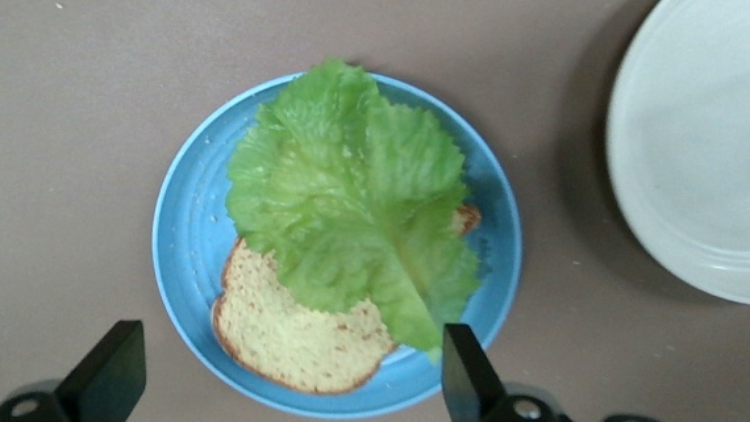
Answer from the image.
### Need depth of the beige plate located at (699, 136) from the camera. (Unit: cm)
27.4 centimetres

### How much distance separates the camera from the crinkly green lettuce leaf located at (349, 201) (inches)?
9.9 inches

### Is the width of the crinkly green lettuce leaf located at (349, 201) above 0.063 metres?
yes

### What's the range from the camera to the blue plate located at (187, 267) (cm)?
29.1 centimetres

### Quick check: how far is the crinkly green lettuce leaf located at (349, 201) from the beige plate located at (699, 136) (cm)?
19.5 centimetres

